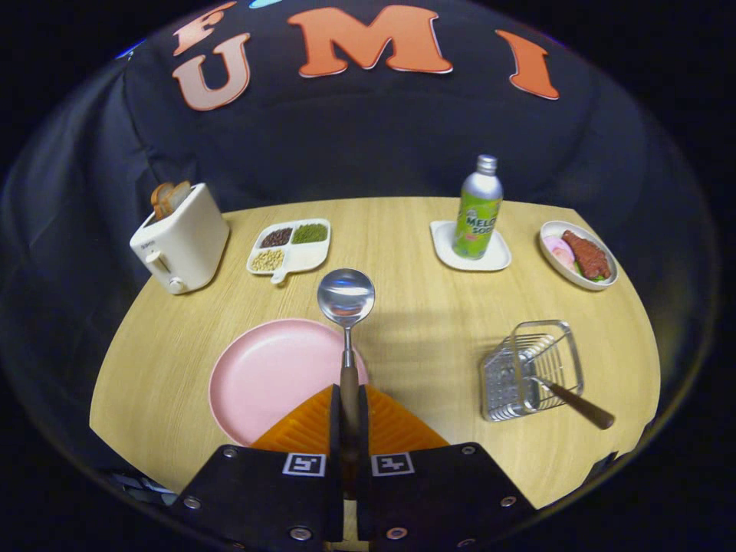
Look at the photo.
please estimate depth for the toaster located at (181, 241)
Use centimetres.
It's about 34.9 centimeters away.
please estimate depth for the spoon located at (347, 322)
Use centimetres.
It's about 17.9 centimeters away.
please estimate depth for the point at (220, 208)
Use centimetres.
It's about 82.1 centimeters away.
